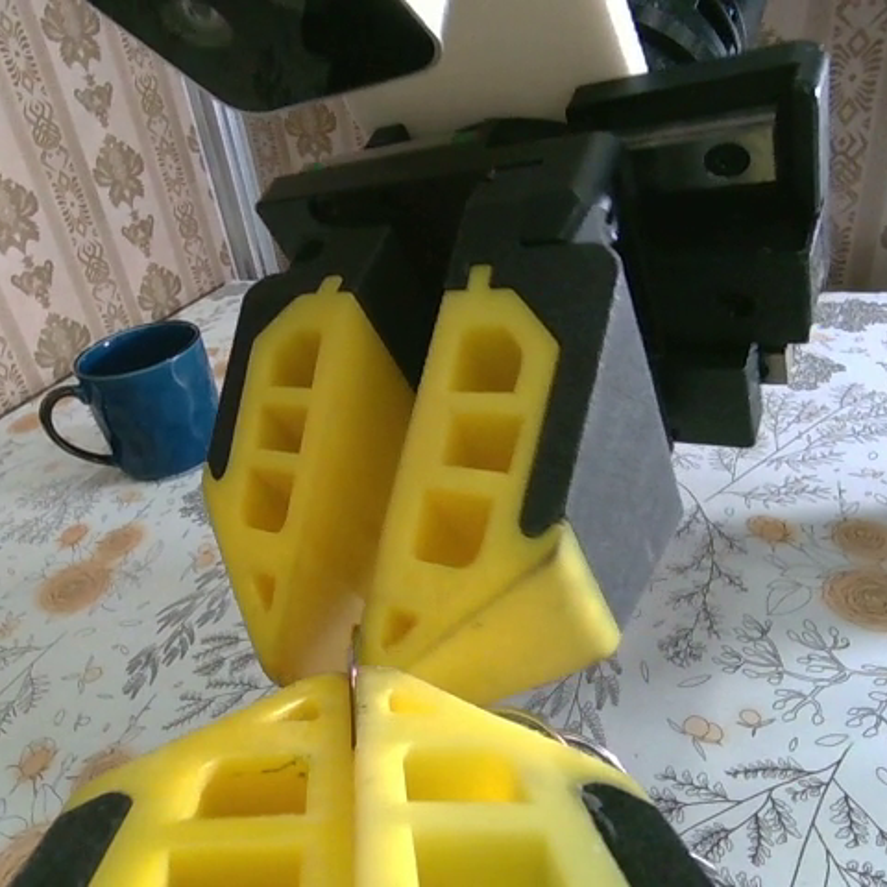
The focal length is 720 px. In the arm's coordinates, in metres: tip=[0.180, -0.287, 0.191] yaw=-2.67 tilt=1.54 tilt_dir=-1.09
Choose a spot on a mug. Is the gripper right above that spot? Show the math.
Mug: at (137, 398)
Where the gripper would land: below the image
Gap right in the image: about -0.157 m
Gap up in the image: about 0.355 m
Image right, in the arm's axes = (cos(yaw), sin(yaw)) = (cos(-2.67), sin(-2.67)) = (-0.891, -0.454)
Image up, in the arm's axes = (-sin(yaw), cos(yaw)) = (0.454, -0.891)
Move = gap right * image right + gap up * image up = -0.157 * (-0.891, -0.454) + 0.355 * (0.454, -0.891) = (0.301, -0.245) m
Target = tip + move = (0.180, -0.287) + (0.301, -0.245) = (0.481, -0.532) m
Length of the move = sqrt(0.301^2 + (-0.245)^2) = 0.388 m
Lined up (within 0.02 m)? 0.388 >= 0.02, so no
